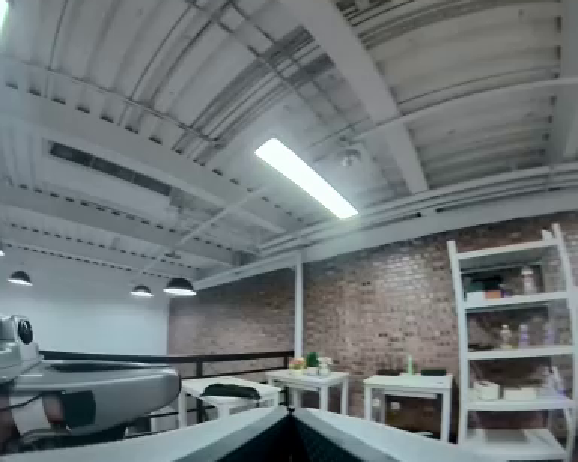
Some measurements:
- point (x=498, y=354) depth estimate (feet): 4
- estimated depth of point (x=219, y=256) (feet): 15
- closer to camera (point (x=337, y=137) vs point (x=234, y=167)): point (x=337, y=137)
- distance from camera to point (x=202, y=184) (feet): 8
